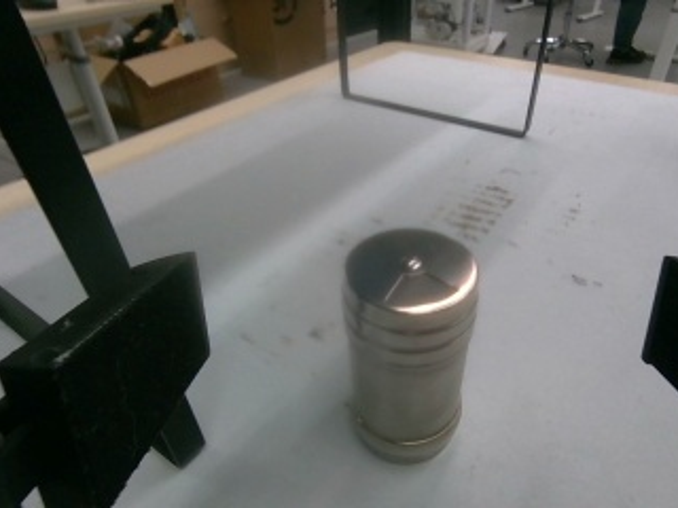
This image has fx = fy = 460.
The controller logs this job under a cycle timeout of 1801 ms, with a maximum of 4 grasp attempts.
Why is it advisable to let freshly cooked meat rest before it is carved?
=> Resting allows the juices to settle within the meat, so that less is lost when it is cut.
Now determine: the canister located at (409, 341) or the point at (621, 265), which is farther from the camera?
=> the point at (621, 265)
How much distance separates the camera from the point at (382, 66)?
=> 22.9 inches
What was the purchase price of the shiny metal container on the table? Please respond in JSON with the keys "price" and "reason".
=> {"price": null, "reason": "The purchase price cannot be determined from the photo."}
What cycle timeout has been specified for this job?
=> 1801 ms
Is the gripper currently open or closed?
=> The gripper is open.
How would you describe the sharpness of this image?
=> The image is somewhat soft and blurry, with little fine detail visible.
